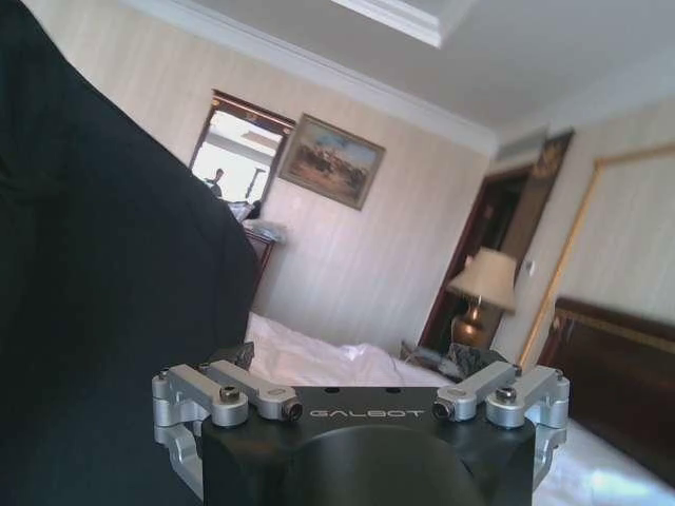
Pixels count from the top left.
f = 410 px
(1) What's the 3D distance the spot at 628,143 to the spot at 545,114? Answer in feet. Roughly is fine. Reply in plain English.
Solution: They're about 3 ft apart.
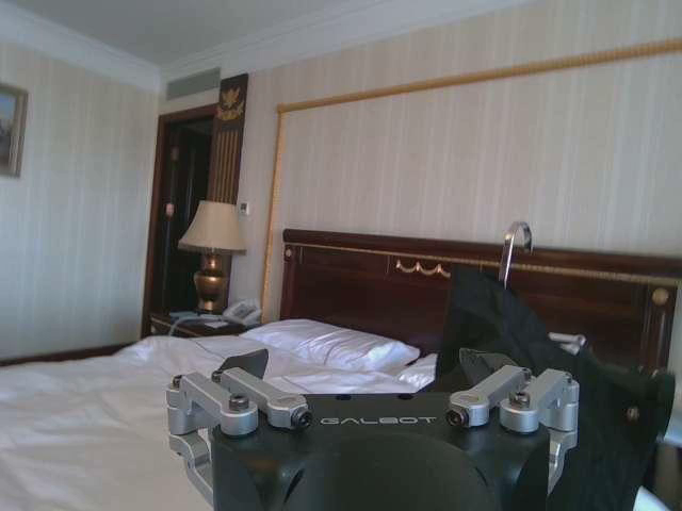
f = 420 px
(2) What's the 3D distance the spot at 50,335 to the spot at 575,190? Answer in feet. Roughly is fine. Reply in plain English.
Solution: They're about 12 ft apart.
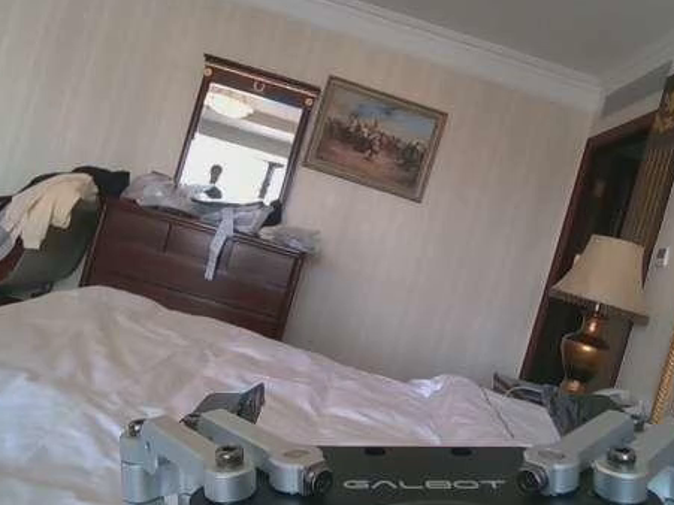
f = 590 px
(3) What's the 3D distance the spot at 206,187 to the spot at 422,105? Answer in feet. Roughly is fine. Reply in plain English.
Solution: They're about 5 ft apart.
